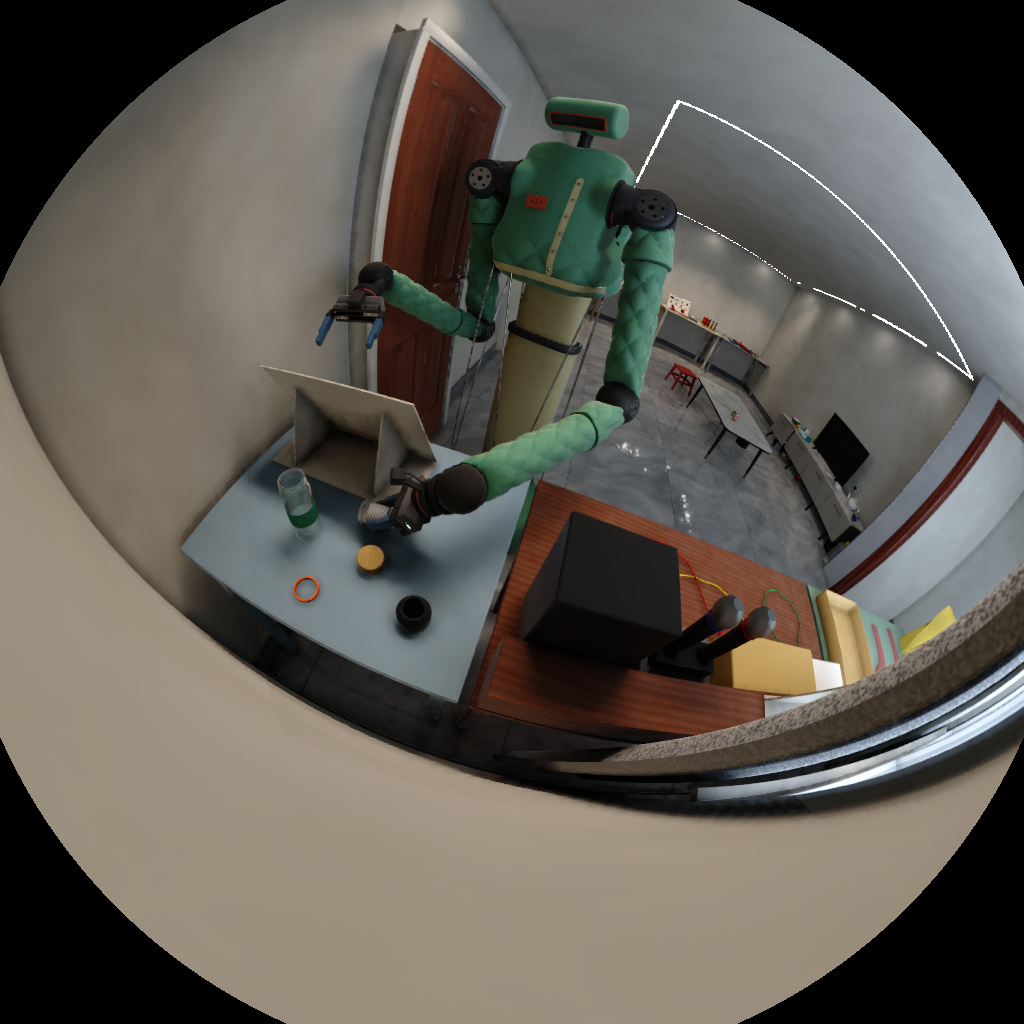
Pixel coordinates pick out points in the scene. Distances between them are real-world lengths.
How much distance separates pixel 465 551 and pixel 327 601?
0.30 metres

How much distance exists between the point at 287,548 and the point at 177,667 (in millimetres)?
608

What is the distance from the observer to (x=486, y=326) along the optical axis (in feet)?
3.39

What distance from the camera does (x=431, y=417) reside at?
1935mm

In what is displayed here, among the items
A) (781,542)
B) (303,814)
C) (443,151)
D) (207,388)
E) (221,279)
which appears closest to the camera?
(303,814)

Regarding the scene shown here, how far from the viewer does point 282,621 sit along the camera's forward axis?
1.663 feet

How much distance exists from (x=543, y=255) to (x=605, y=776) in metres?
1.55

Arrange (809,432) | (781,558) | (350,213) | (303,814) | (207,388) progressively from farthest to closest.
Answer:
(809,432) > (781,558) > (350,213) > (207,388) > (303,814)

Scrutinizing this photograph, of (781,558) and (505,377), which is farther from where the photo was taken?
(781,558)

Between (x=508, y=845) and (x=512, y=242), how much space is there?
1055 mm

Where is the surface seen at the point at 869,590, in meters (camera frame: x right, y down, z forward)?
(3.377, 0.742, 1.823)

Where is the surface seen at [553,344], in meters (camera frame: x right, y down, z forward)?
(0.147, -0.594, 1.089)

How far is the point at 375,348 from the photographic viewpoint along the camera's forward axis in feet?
3.30

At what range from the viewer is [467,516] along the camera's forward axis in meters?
0.77

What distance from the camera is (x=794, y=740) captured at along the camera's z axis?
12.9cm

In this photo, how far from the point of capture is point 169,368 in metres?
0.37

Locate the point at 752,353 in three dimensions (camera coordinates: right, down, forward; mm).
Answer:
(4410, -2906, 4600)

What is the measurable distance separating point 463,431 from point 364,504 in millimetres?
1658

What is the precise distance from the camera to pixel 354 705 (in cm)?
103.1

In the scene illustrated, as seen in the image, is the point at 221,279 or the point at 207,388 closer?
the point at 221,279

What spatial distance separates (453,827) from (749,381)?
744.2cm

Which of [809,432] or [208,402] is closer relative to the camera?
[208,402]

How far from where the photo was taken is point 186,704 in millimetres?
56
